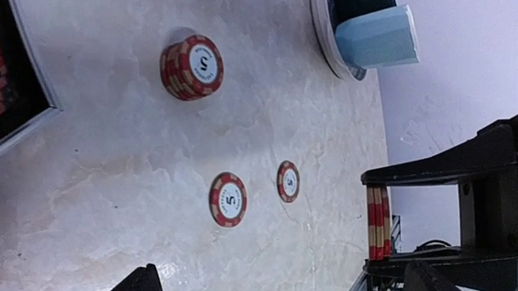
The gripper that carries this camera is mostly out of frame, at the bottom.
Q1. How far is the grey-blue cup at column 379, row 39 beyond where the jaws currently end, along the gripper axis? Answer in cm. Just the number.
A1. 34.4

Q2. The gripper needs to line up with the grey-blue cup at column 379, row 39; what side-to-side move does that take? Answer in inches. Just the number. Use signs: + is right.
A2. 5.3

